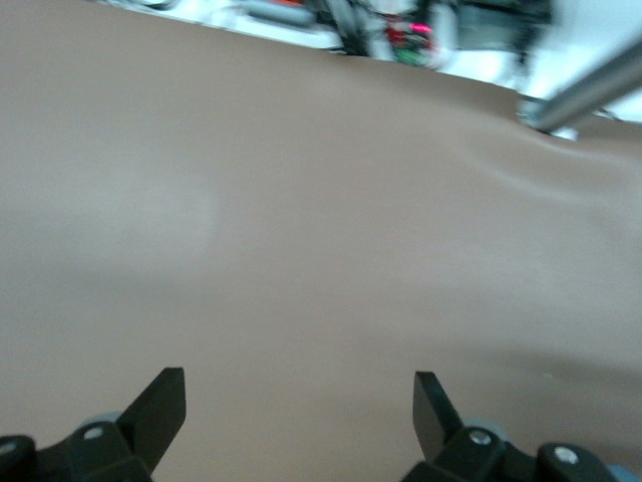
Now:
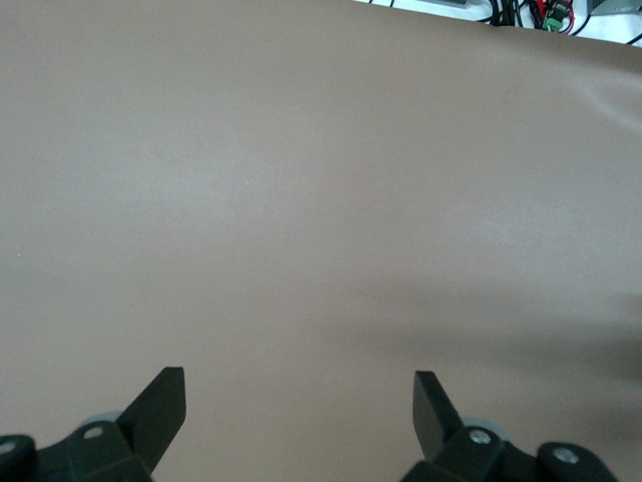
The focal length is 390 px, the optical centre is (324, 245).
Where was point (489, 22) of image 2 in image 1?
[340, 51]
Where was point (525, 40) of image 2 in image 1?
[381, 73]
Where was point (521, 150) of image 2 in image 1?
[373, 199]
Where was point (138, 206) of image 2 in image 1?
out of view
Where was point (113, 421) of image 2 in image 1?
on the gripper
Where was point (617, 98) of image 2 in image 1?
[488, 146]
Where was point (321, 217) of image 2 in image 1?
[131, 267]
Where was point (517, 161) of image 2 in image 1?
[367, 212]
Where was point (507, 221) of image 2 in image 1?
[353, 283]
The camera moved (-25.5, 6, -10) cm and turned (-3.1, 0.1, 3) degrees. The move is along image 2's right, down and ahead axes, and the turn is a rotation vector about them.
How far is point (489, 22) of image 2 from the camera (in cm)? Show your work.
Match in image 1: (340, 51)
Lens distortion: small
With the camera's turn undone = (340, 51) rotated by (3.1, -0.1, -3) degrees = (329, 23)
Shift in x = 329 − 489 = -160 px
Pixels from centre = 329 − 324 = 5 px
Depth = (focal length × move right − pixels from centre × move ahead) / shift = (390 × (-25.5) − 5 × (-10)) / (-160) = (-9945 − (-50)) / (-160) = -9895 / (-160) = 61.8 cm
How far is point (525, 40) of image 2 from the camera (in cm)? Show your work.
Match in image 1: (381, 73)
Lens distortion: small
With the camera's turn undone = (381, 73) rotated by (3.1, -0.1, -3) degrees = (372, 44)
Shift in x = 372 − 525 = -153 px
Pixels from centre = 372 − 324 = 48 px
Depth = (focal length × move right − pixels from centre × move ahead) / shift = (390 × (-25.5) − 48 × (-10)) / (-153) = (-9945 − (-480)) / (-153) = -9465 / (-153) = 61.9 cm
